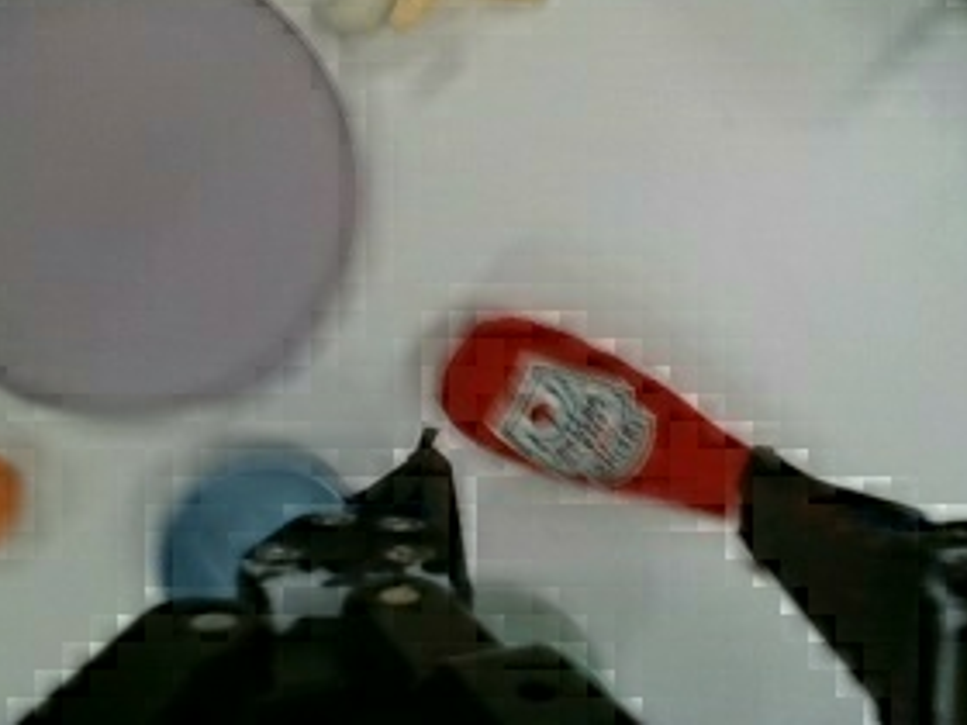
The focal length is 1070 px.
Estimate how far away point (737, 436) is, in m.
0.57
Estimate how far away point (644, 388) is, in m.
0.55
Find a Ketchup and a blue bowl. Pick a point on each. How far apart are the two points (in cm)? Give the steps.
Ketchup: pixel (588, 422), depth: about 54.4 cm
Blue bowl: pixel (243, 519), depth: about 55.0 cm
Offset across the image: about 18.3 cm
Depth offset = 55.0 - 54.4 = 0.6 cm
Total distance = sqrt(offset across the image^2 + depth offset^2) = sqrt(18.3^2 + 0.6^2) = 18.3 cm
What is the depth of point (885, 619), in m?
0.14
